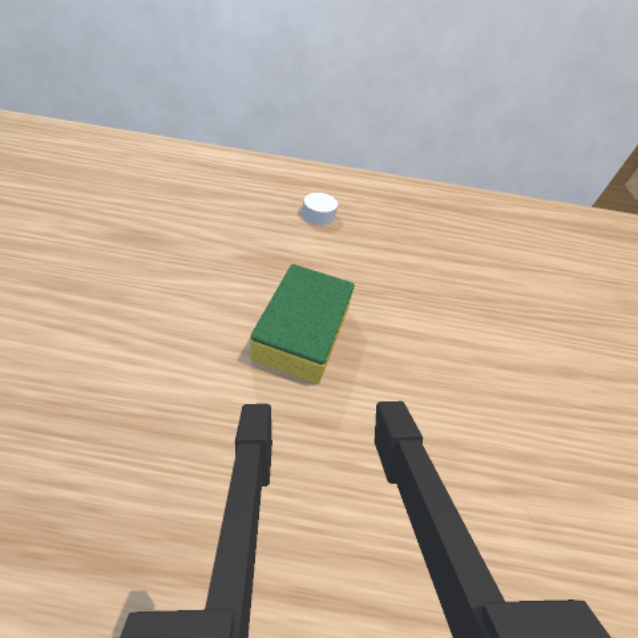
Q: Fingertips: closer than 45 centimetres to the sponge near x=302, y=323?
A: yep
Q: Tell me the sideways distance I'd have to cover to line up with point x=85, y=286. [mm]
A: left: 205 millimetres
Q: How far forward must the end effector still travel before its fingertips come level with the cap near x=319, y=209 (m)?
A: roughly 0.383 metres
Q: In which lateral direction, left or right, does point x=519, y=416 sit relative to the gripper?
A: right
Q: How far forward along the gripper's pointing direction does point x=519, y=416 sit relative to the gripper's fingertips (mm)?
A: roughly 185 millimetres
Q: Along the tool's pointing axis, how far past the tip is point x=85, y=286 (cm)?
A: roughly 27.1 centimetres
